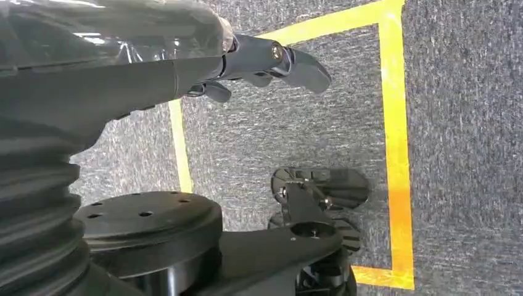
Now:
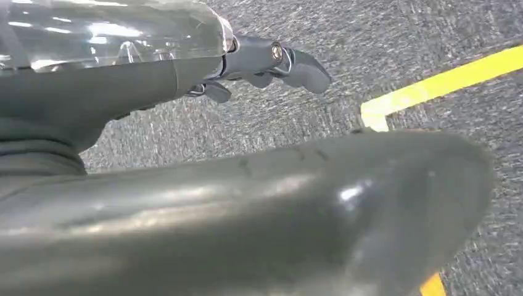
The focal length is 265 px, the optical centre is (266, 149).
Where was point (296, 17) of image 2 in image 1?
out of view
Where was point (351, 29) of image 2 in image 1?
out of view
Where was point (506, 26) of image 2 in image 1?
out of view
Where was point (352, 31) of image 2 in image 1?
out of view
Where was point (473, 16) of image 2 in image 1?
out of view
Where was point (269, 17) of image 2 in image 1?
out of view
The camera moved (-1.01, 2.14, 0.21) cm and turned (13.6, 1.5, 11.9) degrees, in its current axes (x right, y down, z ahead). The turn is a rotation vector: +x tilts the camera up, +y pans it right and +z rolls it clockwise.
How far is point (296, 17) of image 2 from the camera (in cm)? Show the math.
Same point in image 1: out of view, so can't triangulate
Estimated depth ≈ 52.8 cm
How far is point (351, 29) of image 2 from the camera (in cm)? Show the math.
Same point in image 1: out of view, so can't triangulate
Estimated depth ≈ 49.0 cm
